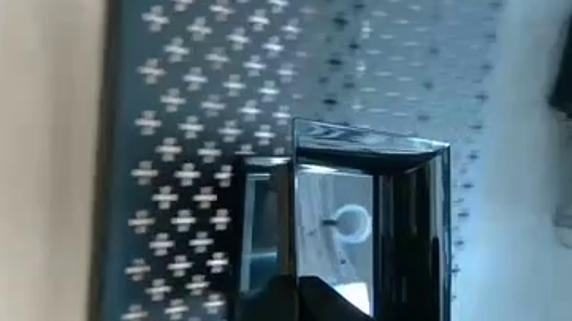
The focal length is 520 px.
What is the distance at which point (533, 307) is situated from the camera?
2592 mm

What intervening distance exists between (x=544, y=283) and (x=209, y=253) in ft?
9.348

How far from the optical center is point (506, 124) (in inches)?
86.52

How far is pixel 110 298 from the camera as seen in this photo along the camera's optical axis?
0.159 meters

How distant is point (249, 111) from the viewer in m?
0.188

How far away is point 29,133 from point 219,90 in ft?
0.464

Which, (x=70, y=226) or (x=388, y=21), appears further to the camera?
(x=70, y=226)

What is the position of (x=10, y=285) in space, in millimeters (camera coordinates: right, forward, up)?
(-150, 264, -67)

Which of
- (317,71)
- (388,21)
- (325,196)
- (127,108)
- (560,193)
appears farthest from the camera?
(560,193)

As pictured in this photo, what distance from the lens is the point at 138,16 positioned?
0.157m

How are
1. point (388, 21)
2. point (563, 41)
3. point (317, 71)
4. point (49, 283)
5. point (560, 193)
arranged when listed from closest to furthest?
1. point (317, 71)
2. point (388, 21)
3. point (49, 283)
4. point (563, 41)
5. point (560, 193)

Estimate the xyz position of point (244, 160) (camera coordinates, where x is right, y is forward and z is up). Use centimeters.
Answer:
(-1.5, 18.9, 0.0)

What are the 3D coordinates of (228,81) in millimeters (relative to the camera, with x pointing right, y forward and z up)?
(-20, 181, 27)

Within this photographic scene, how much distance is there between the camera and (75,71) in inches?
10.94

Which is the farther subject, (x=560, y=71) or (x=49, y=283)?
(x=560, y=71)

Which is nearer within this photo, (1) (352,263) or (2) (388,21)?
(1) (352,263)

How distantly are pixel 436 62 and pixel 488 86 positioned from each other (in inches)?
1.92

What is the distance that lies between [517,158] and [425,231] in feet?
7.708

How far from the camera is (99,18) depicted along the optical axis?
28.3 cm

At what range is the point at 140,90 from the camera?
0.159 metres

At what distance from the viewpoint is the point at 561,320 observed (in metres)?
2.845

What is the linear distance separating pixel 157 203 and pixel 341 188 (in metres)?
0.064
